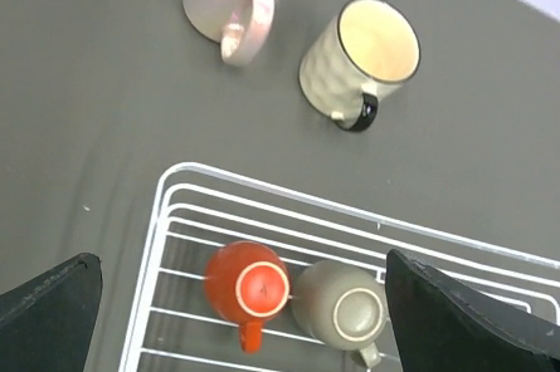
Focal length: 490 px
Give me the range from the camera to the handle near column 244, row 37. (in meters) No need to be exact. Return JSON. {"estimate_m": 0.40}
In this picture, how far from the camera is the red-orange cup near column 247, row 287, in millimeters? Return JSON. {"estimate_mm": 338}
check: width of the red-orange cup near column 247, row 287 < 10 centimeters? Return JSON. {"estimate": true}
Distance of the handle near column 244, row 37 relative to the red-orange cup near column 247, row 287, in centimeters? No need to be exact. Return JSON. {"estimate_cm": 21}
